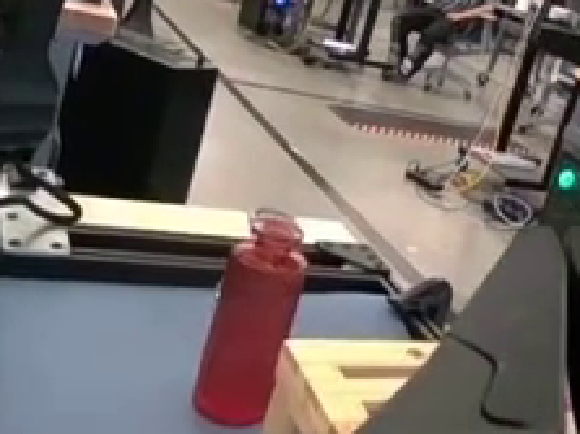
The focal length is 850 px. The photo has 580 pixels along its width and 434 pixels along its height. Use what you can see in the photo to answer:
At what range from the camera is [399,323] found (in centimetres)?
77.1

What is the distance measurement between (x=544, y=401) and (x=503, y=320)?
1.5cm

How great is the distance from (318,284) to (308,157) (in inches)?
140.79

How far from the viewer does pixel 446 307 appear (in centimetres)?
79.1

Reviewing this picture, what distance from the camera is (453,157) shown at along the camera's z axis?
4901 millimetres

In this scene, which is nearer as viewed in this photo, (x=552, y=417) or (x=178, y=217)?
(x=552, y=417)

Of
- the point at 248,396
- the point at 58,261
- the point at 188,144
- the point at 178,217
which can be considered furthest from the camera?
the point at 188,144

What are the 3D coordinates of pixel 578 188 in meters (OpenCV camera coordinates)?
(1.308, -0.121, 3.701)

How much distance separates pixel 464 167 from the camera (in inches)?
174.43

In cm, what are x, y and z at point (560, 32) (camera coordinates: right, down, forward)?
(136.4, -93.3, 407.8)

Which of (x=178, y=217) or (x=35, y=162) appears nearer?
(x=35, y=162)

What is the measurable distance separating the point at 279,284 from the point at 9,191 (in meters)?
0.274

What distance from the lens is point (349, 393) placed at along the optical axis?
0.323 meters

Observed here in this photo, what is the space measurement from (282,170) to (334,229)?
307.2 cm

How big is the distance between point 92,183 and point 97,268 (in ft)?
8.137

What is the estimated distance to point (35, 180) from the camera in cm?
75.9

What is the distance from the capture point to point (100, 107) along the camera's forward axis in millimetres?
3088

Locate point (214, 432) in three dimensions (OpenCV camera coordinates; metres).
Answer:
(-0.044, 0.136, 0.576)

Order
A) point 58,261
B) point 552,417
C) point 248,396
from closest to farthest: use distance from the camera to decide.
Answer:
point 552,417 → point 248,396 → point 58,261

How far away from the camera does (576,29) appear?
4.171m

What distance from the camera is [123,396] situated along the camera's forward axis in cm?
59.9

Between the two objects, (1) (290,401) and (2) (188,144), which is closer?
(1) (290,401)

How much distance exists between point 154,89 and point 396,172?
1.758m
